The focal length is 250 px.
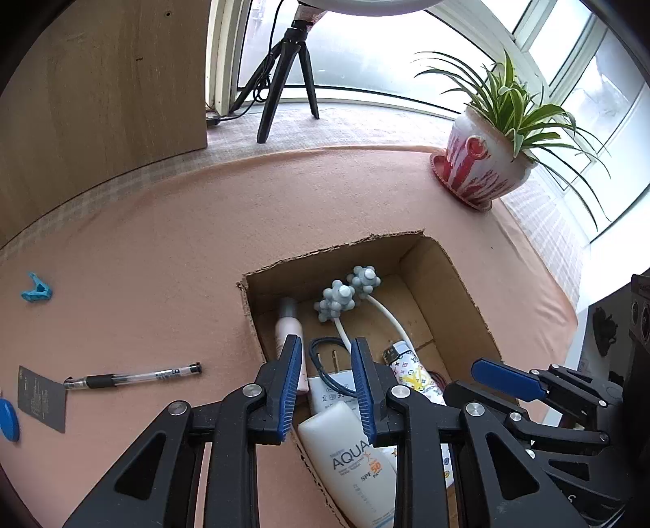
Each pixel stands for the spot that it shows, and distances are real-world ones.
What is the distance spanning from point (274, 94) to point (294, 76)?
187 mm

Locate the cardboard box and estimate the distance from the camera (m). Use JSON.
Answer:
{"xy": [455, 280], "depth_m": 0.198}

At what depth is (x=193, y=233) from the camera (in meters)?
0.22

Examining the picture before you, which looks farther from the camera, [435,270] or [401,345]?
[435,270]

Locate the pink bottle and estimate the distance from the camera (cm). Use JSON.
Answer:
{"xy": [286, 325], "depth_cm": 17.9}

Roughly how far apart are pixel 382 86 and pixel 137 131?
22.31 inches

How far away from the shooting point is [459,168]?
1.115 feet

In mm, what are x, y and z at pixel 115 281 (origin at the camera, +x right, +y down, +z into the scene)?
(-201, 4, 175)

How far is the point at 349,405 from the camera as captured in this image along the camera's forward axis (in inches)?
6.12

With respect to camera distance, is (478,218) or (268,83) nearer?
(268,83)

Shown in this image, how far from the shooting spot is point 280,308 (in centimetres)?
19.4

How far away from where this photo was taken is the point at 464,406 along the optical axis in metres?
0.07

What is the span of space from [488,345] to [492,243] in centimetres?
25.2

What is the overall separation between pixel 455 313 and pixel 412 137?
424mm

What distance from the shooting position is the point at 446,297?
209 mm

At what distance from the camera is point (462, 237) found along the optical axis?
0.33 m

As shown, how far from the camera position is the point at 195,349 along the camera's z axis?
175 mm

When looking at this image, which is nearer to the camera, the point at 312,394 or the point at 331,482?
the point at 331,482

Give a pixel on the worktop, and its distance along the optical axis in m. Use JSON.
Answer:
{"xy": [163, 252], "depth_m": 0.203}

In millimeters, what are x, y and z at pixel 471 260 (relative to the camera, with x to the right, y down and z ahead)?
(205, -24, 311)
